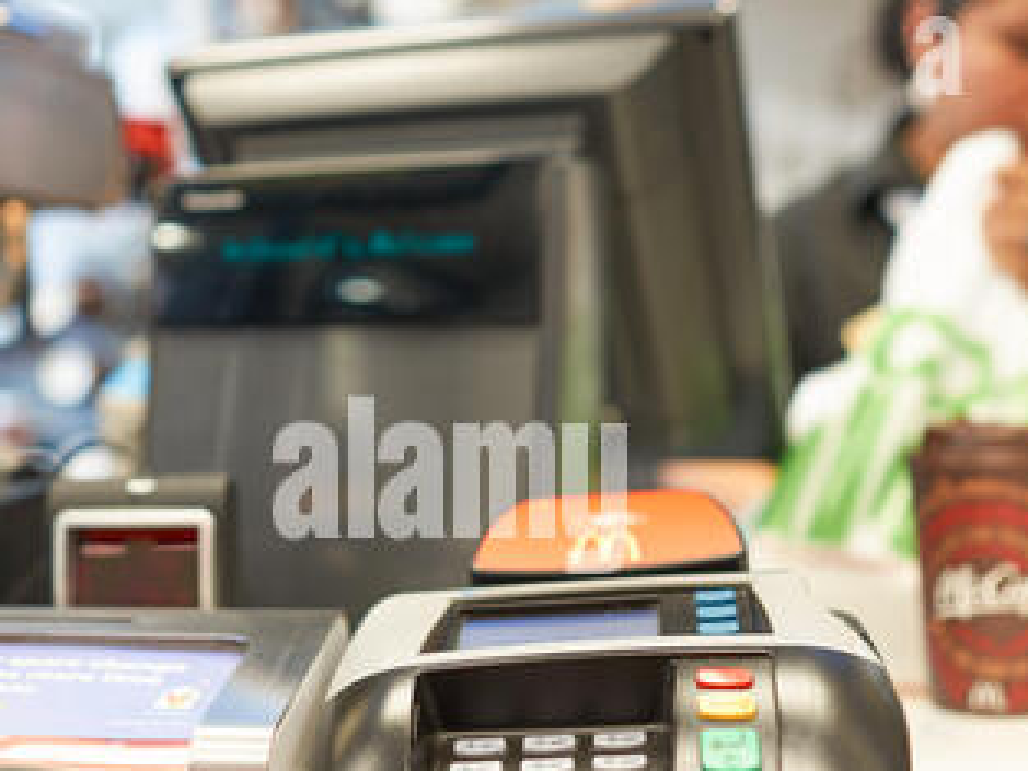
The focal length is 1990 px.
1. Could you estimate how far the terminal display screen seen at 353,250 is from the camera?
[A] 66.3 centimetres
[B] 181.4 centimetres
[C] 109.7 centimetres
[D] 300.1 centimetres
C
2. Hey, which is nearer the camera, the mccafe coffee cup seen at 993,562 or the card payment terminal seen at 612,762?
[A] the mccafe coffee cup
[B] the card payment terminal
B
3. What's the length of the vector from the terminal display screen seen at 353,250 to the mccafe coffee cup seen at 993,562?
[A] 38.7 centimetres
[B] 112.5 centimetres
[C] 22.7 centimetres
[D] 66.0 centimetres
A
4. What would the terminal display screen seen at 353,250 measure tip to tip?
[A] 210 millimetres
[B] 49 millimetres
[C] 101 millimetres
A
